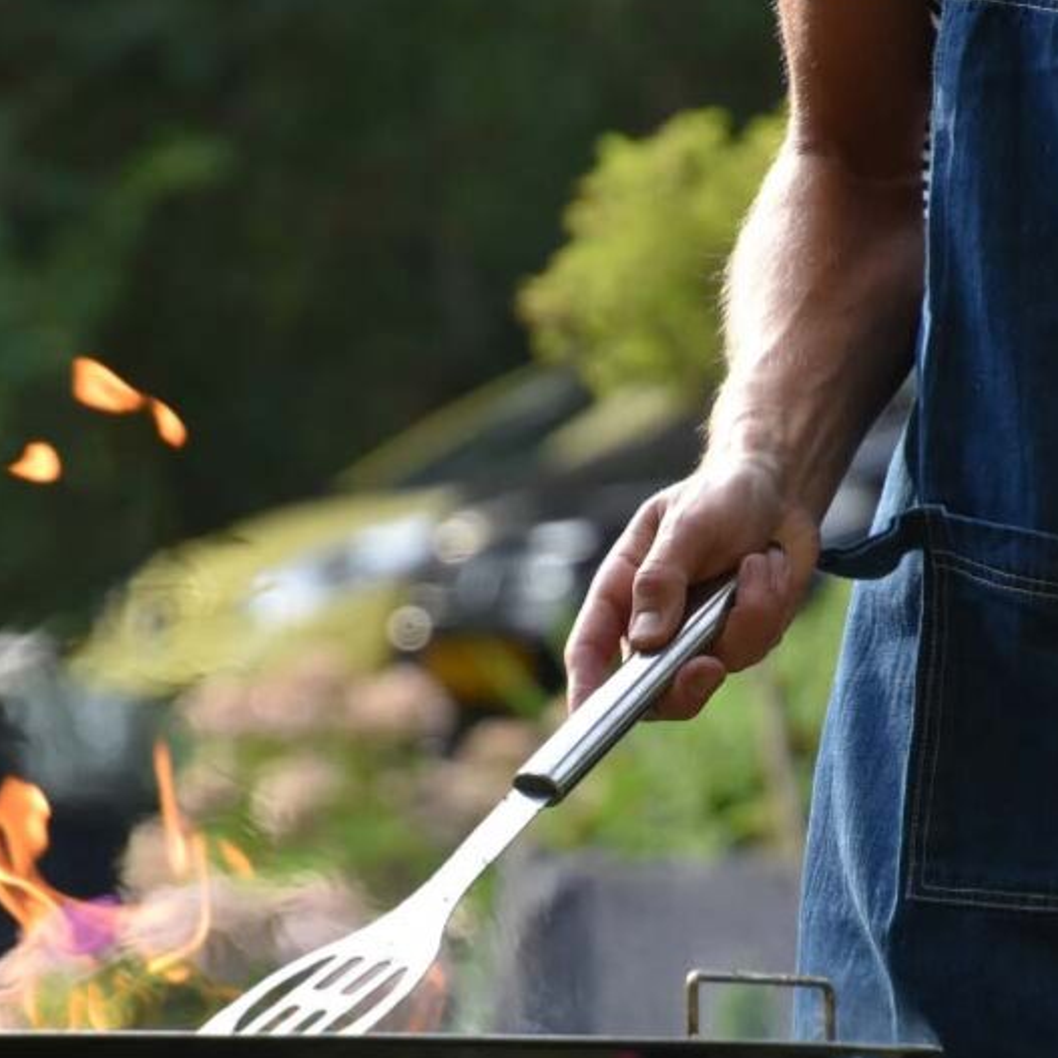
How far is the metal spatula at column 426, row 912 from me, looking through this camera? About 194.1 cm.
